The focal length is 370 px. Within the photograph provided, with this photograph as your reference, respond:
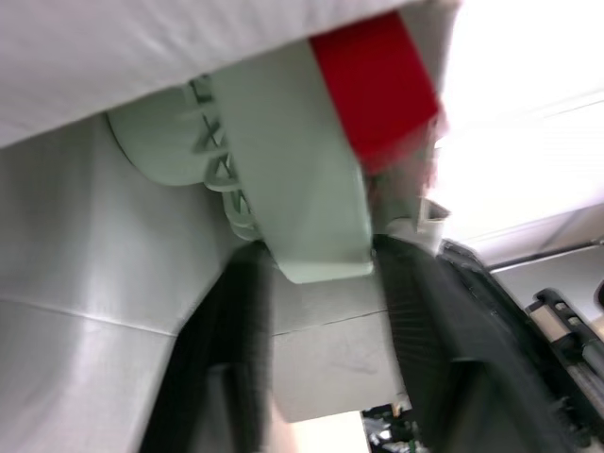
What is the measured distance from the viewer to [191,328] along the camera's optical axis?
68mm

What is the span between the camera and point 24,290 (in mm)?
81

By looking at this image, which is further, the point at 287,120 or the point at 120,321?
the point at 120,321

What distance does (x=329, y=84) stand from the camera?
0.195 ft

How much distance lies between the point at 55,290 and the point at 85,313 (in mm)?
11

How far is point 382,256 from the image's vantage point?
0.08 m

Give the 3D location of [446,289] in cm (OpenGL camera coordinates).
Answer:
(2.7, -1.1, -6.9)

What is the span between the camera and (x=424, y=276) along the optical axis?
0.07 metres

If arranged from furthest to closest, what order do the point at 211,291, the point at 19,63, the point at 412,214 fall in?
the point at 412,214, the point at 211,291, the point at 19,63

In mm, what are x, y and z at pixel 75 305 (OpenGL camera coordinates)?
(-59, -20, -95)

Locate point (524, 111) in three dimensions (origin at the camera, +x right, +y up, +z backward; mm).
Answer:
(488, 260, -807)

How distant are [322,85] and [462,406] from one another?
59 millimetres

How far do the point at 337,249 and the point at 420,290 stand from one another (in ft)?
0.08

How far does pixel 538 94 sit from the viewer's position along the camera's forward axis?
773 mm

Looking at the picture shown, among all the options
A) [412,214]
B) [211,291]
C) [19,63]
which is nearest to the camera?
[19,63]

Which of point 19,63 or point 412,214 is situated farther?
point 412,214

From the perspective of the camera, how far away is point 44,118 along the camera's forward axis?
0.207ft

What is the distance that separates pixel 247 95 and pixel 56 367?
0.08m

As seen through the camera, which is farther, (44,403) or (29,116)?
(44,403)

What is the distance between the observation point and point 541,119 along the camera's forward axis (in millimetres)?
828

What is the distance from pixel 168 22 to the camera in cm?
5.3

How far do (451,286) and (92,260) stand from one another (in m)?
0.09
